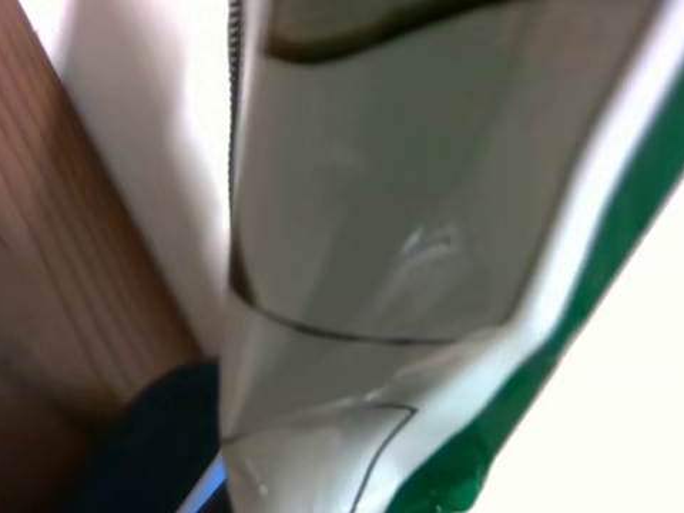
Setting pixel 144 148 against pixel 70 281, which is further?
pixel 144 148

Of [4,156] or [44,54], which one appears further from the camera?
[44,54]

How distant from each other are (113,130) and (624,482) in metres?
0.304

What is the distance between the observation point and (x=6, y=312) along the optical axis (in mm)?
147

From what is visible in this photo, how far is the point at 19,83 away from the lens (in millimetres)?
170

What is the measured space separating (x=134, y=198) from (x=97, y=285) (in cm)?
4.6

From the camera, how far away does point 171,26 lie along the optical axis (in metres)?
0.177

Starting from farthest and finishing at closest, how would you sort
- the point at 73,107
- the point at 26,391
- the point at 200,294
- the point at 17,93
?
the point at 200,294, the point at 73,107, the point at 17,93, the point at 26,391

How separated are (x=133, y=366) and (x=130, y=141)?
100 mm

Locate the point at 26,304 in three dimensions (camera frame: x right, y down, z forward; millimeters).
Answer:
(-111, 17, 154)

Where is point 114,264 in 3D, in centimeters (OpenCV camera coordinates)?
(-10.2, 0.4, 20.0)

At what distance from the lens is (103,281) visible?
0.629ft

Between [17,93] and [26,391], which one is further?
[17,93]

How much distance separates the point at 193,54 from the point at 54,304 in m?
0.111

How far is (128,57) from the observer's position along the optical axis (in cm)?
18.4

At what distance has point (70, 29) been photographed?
182 millimetres

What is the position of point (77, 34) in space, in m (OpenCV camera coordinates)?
(-0.110, -0.092, 0.183)

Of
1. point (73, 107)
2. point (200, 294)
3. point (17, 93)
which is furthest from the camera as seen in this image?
point (200, 294)

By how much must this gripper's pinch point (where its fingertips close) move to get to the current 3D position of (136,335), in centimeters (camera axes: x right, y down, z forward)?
(-8.7, 0.2, 10.9)

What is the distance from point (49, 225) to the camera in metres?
0.170

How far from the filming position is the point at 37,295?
6.26 inches

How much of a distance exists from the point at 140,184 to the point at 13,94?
5.9 centimetres

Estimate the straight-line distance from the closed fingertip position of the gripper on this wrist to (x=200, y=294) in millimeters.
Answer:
151

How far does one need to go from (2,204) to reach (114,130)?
0.061m

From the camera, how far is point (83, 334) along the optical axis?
0.175 meters
